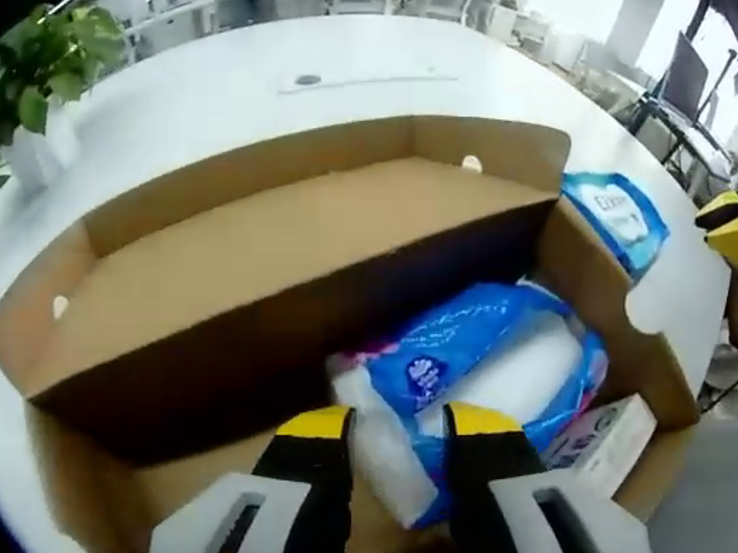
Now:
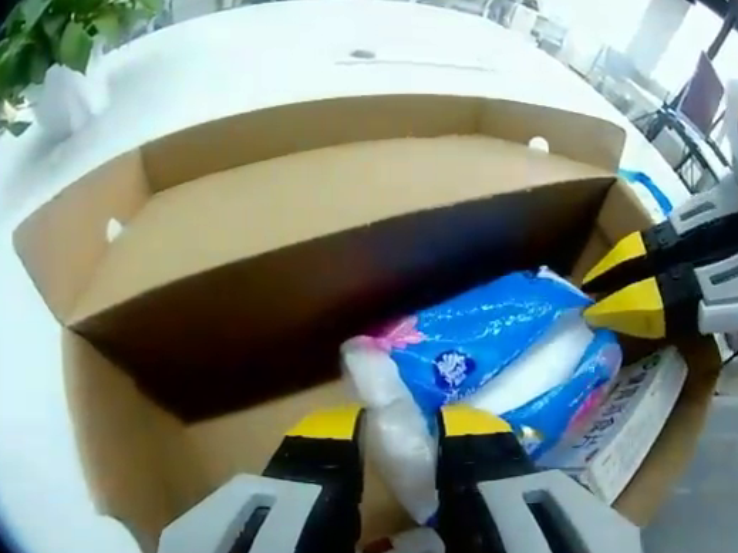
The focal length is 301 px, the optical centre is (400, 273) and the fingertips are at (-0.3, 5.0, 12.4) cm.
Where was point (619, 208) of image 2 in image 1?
[561, 229]
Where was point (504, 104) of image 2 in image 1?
[432, 121]
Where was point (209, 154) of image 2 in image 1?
[144, 216]
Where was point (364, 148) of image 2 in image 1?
[293, 190]
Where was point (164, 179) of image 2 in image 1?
[107, 244]
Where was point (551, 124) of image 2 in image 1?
[483, 139]
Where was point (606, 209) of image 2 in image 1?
[549, 230]
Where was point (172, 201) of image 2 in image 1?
[115, 268]
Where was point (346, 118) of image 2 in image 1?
[272, 161]
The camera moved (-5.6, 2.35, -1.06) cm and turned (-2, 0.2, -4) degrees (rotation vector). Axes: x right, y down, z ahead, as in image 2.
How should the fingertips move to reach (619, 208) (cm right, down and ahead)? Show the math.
In image 1: (561, 229)
Lens distortion: too large to triangulate
Depth by eye ≈ 15.7 cm
Right of the camera ≈ 14.5 cm
Down from the camera ≈ -4.3 cm
From the fingertips = (right, down, depth) − fingertips = (14.5, -4.3, 15.7) − (-0.3, 5.0, 12.4) = (14.8, -9.3, 3.3) cm
Is that point where the fingertips would close? no
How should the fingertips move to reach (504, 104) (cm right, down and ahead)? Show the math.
In image 1: (432, 121)
Lens distortion: too large to triangulate
Depth by eye ≈ 23.0 cm
Right of the camera ≈ 9.4 cm
Down from the camera ≈ -15.3 cm
From the fingertips = (right, down, depth) − fingertips = (9.4, -15.3, 23.0) − (-0.3, 5.0, 12.4) = (9.7, -20.3, 10.6) cm
Is that point where the fingertips would close? no
